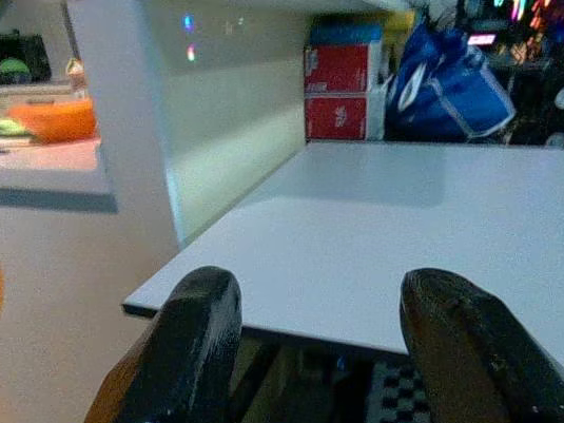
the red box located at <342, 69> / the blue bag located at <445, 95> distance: 0.24 m
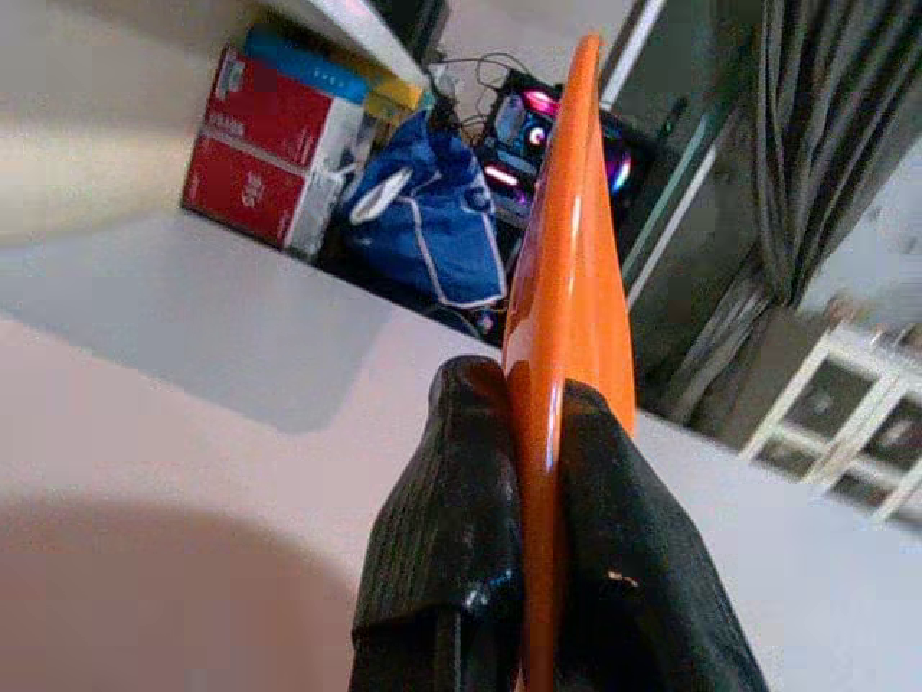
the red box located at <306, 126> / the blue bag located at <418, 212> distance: 0.19 m
